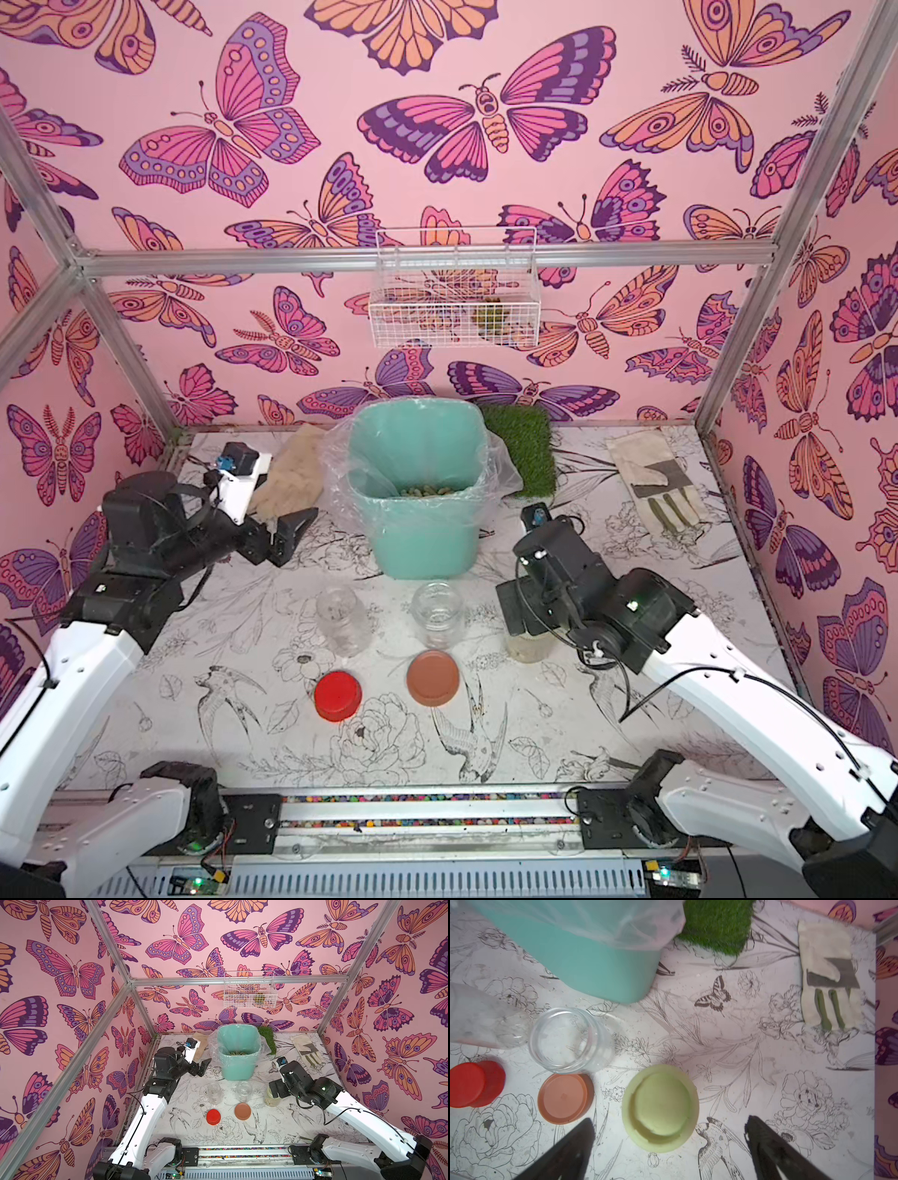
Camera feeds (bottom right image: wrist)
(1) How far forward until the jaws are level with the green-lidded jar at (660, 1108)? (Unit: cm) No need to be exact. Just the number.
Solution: 5
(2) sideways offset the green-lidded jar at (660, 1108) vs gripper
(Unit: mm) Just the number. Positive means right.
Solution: -11
